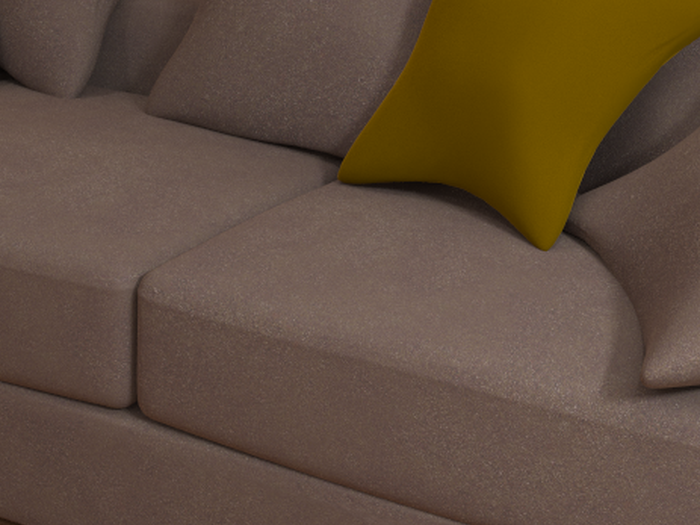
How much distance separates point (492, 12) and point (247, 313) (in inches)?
26.8

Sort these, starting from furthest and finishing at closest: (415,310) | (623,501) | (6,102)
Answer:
(6,102)
(415,310)
(623,501)

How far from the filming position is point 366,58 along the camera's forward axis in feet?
8.25

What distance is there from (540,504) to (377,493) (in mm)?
248

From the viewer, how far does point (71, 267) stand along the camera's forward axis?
80.8 inches

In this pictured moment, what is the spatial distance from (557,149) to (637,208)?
7.2 inches

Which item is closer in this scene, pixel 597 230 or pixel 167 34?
pixel 597 230

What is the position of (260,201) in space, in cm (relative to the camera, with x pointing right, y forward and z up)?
(-16, 236, 11)

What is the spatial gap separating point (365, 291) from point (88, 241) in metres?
0.46

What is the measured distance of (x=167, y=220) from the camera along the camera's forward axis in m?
2.20

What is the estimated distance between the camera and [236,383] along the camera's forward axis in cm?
196

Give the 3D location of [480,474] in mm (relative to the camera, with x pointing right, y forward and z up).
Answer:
(175, 1812, -285)

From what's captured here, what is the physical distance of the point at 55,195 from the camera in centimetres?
226

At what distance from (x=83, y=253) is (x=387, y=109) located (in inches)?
24.8

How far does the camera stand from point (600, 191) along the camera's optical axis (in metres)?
2.13

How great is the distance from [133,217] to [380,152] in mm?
459

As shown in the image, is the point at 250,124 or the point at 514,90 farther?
the point at 250,124

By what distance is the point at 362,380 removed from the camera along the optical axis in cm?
186

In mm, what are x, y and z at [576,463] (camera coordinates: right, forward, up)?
(294, 1740, -261)

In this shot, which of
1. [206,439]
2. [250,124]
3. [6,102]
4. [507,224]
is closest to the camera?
[206,439]

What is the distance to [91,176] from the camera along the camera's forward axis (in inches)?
92.5

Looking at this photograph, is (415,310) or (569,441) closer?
(569,441)

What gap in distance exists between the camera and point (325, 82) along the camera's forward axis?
2.56 metres
